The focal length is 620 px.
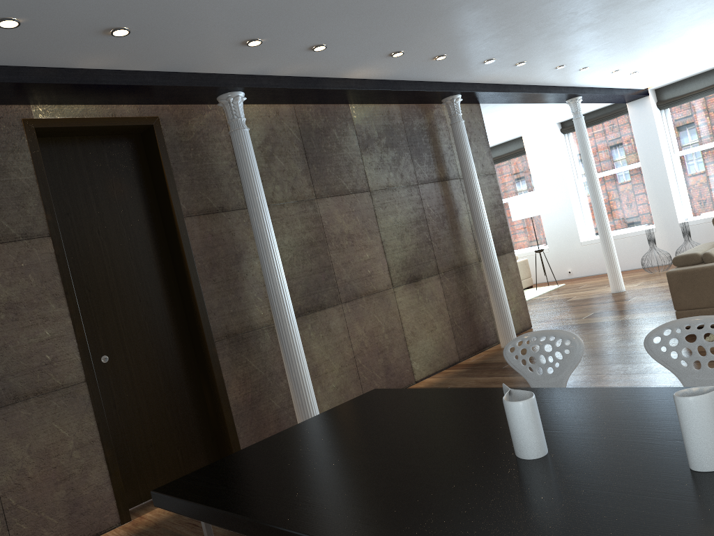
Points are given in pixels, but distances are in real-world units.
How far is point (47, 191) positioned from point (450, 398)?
123 inches

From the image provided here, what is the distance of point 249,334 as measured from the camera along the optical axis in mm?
5064

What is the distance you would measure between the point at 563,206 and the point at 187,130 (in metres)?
8.79

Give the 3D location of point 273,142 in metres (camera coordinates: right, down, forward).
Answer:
(-0.74, -1.12, 5.52)

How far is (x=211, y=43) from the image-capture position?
4.12 metres

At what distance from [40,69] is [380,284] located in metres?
3.48

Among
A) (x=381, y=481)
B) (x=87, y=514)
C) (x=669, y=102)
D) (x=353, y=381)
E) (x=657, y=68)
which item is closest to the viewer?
(x=381, y=481)

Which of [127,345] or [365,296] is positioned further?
[365,296]

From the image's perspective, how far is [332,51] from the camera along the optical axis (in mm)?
4830

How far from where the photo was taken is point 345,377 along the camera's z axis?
5672mm

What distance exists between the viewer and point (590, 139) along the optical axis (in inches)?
460

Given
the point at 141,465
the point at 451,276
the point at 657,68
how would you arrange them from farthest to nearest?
1. the point at 657,68
2. the point at 451,276
3. the point at 141,465

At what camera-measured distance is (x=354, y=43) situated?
4.78 m

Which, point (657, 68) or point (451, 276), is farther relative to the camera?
point (657, 68)

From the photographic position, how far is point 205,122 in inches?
200

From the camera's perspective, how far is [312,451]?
2282 millimetres

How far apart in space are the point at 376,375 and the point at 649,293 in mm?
4484

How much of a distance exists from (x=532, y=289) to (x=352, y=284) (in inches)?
262

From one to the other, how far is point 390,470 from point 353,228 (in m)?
4.25

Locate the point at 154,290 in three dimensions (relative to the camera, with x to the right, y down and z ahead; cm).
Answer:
(-158, 18, 482)

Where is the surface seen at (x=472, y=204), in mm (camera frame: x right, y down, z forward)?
(1304, -713, 6985)

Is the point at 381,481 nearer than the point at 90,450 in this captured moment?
Yes

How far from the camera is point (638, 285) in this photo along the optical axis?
30.4 feet
